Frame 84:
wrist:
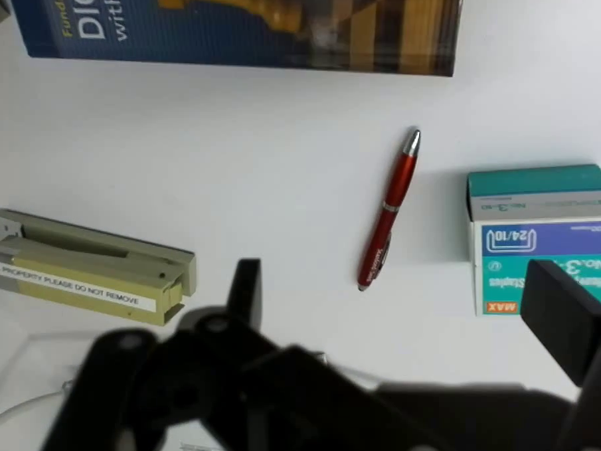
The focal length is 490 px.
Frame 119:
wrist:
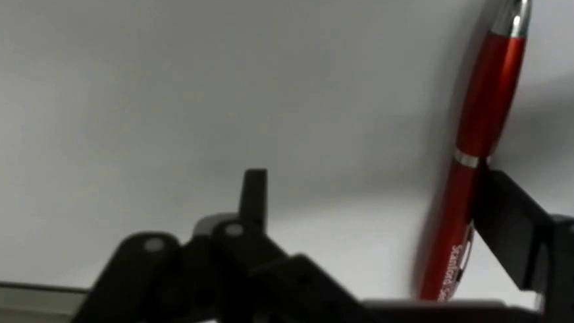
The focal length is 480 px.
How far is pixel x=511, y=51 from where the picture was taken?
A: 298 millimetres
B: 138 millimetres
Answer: B
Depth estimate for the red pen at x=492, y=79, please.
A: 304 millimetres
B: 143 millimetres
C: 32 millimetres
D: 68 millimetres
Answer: B
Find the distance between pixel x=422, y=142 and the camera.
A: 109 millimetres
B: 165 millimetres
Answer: B
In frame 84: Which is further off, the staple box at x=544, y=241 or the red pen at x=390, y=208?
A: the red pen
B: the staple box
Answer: A
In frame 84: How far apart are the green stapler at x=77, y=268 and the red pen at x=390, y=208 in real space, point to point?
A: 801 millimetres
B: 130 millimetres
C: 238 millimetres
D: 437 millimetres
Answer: C
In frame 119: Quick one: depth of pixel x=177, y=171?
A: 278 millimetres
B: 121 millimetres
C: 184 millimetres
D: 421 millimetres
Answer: C
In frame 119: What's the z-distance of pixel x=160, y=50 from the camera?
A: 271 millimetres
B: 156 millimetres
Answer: B
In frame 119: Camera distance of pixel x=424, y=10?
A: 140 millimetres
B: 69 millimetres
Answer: A
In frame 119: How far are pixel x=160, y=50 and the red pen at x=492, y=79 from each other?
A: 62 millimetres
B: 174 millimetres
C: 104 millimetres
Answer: C
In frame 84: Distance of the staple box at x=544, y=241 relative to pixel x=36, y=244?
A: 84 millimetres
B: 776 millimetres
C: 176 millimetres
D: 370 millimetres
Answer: D
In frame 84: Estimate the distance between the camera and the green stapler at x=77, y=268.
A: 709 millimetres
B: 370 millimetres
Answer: B
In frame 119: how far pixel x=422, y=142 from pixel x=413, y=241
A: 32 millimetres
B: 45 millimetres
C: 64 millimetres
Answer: B
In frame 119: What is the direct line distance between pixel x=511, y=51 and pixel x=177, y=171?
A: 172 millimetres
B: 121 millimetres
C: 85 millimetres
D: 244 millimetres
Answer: B
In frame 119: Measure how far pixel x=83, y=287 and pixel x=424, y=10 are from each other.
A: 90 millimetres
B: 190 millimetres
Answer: B
